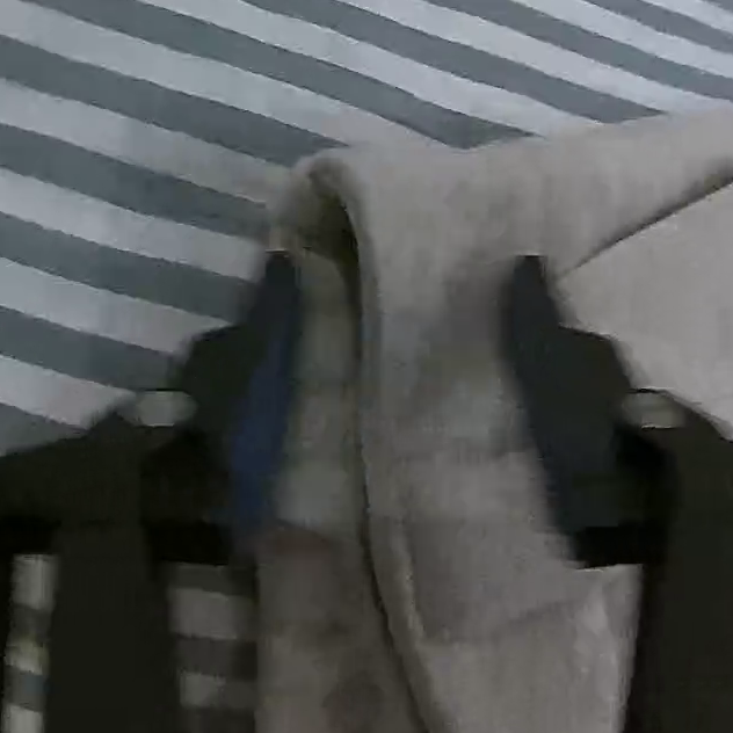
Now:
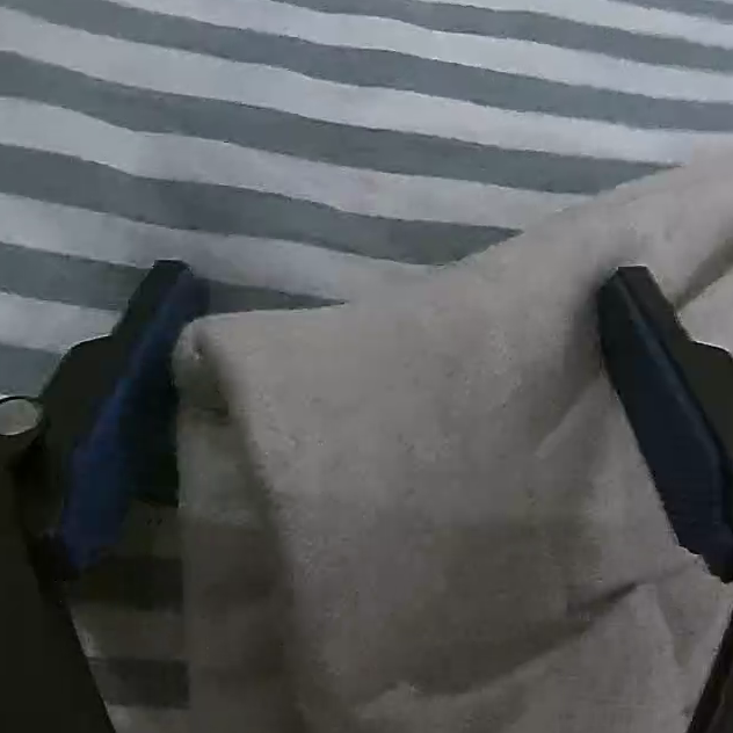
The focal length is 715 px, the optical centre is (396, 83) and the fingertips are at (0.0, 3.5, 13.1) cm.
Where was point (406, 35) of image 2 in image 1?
out of view
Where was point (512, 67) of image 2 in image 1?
[557, 13]
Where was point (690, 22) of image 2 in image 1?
[700, 6]
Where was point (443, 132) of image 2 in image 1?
[504, 54]
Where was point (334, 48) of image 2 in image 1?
out of view
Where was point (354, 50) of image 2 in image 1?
out of view
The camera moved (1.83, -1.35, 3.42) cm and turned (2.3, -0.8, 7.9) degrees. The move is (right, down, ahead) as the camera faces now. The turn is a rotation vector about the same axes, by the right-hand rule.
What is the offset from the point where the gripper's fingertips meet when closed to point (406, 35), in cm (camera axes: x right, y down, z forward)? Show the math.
In image 1: out of view, so can't triangulate
Depth by eye ≈ 14.6 cm
Right of the camera = (x − centre x) × depth ÷ focal length = (406 − 396) × 14.6 ÷ 715 = 0.2 cm
Down from the camera = (y − centre y) × depth ÷ focal length = (35 − 83) × 14.6 ÷ 715 = -1.0 cm
From the fingertips = (right, down, depth) − fingertips = (0.2, -1.0, 14.6) − (0.0, 3.5, 13.1) = (0.2, -4.5, 1.5) cm
Would closing now pinch that exact spot? no
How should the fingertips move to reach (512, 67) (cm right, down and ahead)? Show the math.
In image 1: (557, 13)
Lens distortion: small
With the camera's turn undone = (557, 13) rotated by (-2.3, 0.8, -7.9) degrees = (558, 20)
Disparity in y = 20 − 67 = -47 px
Pixels from centre = 20 − 83 = -63 px
Depth = (focal length × move down − pixels from centre × move ahead) ÷ disparity = (715 × (-1.35) − (-63) × 3.42) ÷ (-47) = (-965.25 − (-215.46)) ÷ (-47) = -749.79 ÷ (-47) = 16.0 cm
Right of the camera = (x − centre x) × depth ÷ focal length = (512 − 396) × 16.0 ÷ 715 = 2.6 cm
Down from the camera = (y − centre y) × depth ÷ focal length = (67 − 83) × 16.0 ÷ 715 = -0.4 cm
From the fingertips = (right, down, depth) − fingertips = (2.6, -0.4, 16.0) − (0.0, 3.5, 13.1) = (2.6, -3.9, 2.9) cm
Would closing now pinch that exact spot? no
